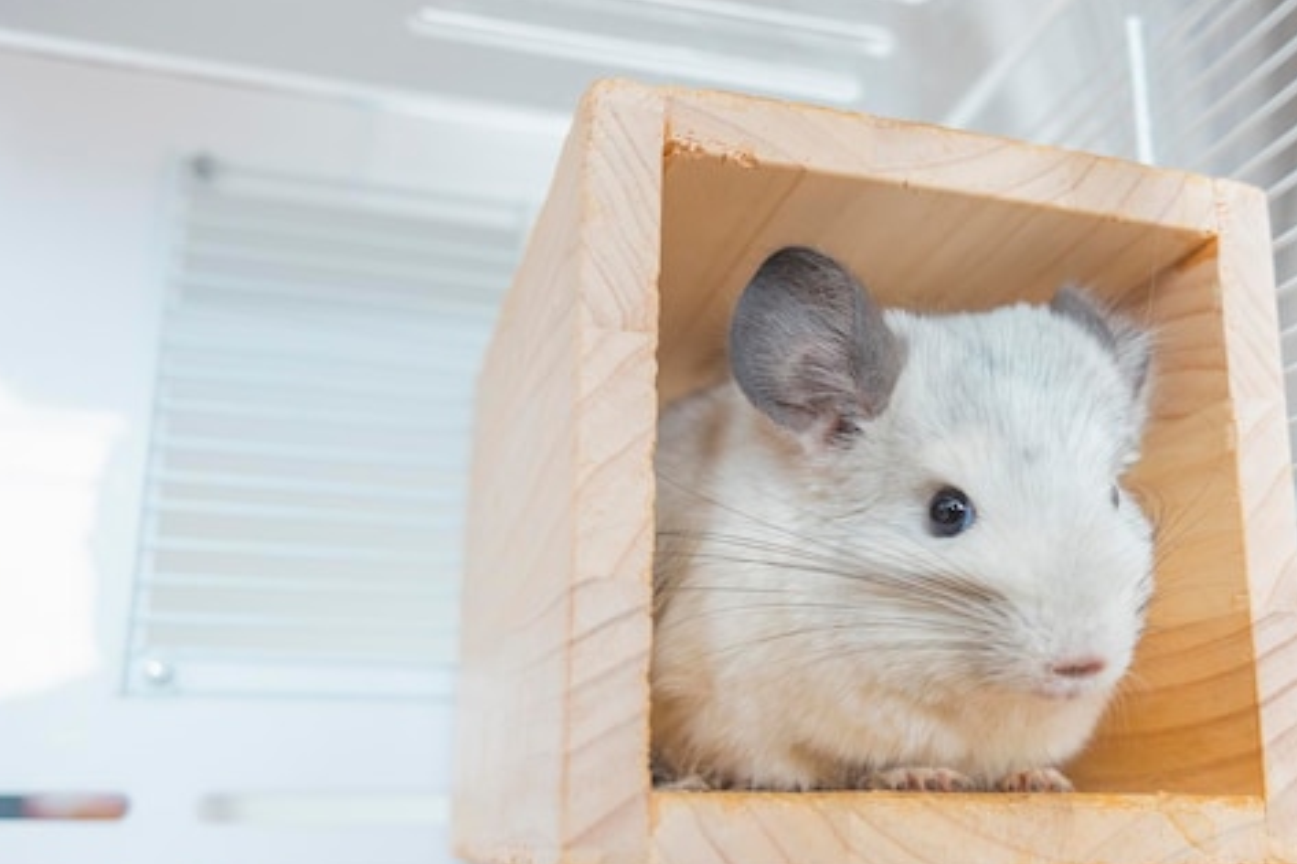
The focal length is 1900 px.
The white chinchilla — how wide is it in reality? 11.3 centimetres
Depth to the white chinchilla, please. 40.8 centimetres
